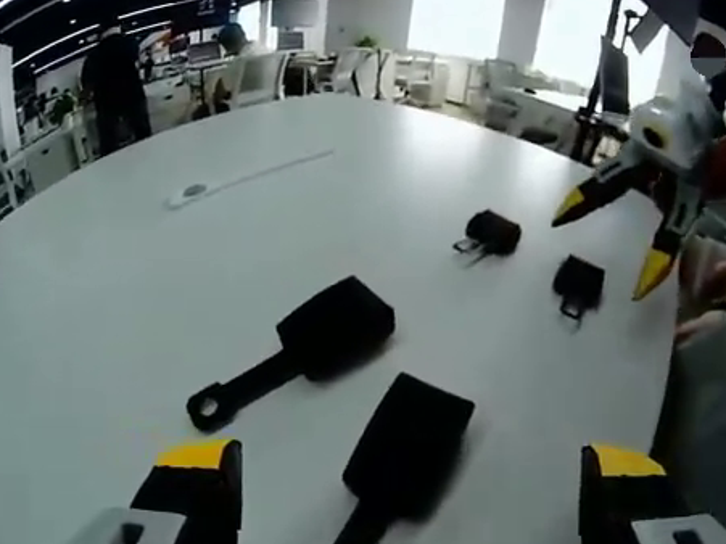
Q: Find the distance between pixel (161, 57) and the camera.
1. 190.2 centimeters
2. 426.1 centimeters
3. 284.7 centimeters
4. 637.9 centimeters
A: 3
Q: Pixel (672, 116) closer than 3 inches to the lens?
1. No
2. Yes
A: 1
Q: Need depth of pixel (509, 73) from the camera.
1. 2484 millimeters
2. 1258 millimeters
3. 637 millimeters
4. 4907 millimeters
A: 1
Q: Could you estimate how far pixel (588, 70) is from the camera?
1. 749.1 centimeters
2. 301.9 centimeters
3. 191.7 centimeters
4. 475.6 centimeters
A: 2
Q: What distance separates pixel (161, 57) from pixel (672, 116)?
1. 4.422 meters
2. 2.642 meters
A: 1
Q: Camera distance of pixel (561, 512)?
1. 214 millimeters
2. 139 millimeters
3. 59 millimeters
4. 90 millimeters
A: 2
